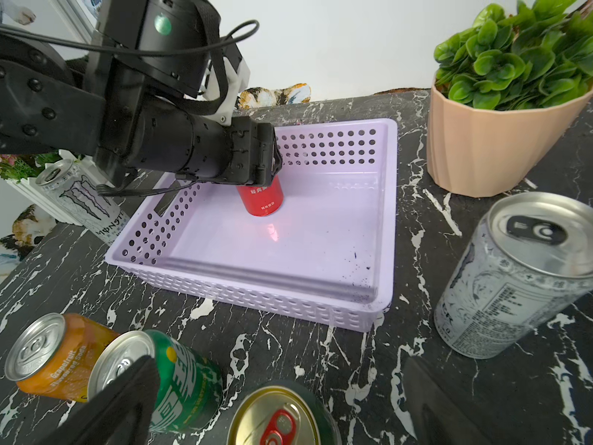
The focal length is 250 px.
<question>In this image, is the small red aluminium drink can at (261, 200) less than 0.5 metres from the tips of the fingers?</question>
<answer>Yep</answer>
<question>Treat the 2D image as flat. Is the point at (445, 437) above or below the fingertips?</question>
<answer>Below</answer>
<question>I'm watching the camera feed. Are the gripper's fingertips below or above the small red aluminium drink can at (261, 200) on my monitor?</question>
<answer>Below</answer>
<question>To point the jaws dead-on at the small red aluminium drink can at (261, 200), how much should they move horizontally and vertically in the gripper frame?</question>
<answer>0.033 metres to the left / 0.048 metres down</answer>
